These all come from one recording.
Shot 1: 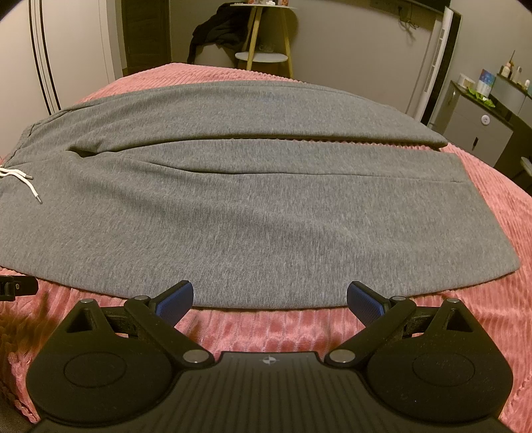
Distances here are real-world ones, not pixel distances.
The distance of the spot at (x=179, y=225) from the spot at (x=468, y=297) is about 31.9 centimetres.
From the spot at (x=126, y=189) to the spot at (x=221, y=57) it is 173.9 centimetres.
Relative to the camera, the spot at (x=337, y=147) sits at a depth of 33.4 centimetres.
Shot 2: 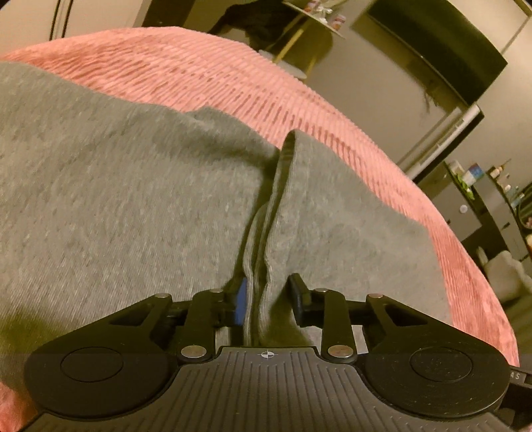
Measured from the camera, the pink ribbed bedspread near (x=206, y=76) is 30.8 centimetres away.
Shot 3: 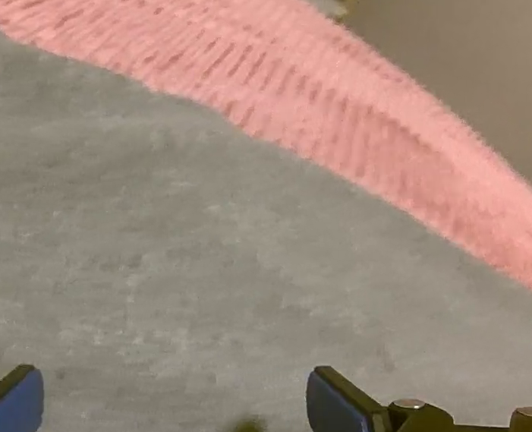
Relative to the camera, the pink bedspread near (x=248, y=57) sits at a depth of 42.7 centimetres.
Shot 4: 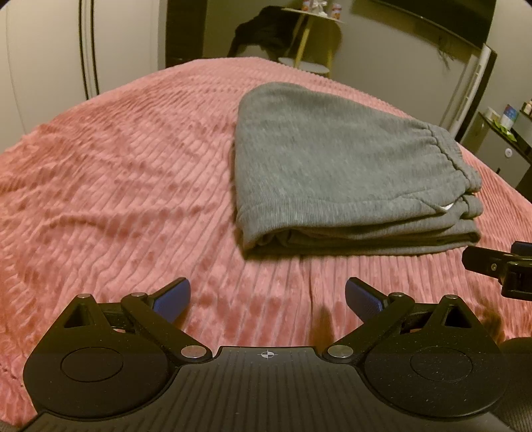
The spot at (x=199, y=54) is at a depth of 208.5 centimetres.
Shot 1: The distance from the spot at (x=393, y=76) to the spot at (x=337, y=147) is 157.2 centimetres.
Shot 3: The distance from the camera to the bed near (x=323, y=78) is 47.4 centimetres.
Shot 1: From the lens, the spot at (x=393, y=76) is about 134.6 centimetres away.
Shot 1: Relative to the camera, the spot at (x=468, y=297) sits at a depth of 20.0 centimetres.
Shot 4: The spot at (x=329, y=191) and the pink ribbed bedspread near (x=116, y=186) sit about 21.4 centimetres from each other.
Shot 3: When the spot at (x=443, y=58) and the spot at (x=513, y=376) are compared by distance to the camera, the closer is the spot at (x=513, y=376).
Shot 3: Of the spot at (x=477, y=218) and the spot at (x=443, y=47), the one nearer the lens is the spot at (x=477, y=218).
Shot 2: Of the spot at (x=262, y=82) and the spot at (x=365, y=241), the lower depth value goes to the spot at (x=365, y=241).
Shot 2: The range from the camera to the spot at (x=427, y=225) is 42.7 centimetres.
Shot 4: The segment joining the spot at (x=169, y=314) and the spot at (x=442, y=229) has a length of 26.1 centimetres.
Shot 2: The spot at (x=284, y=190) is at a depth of 16.7 centimetres.
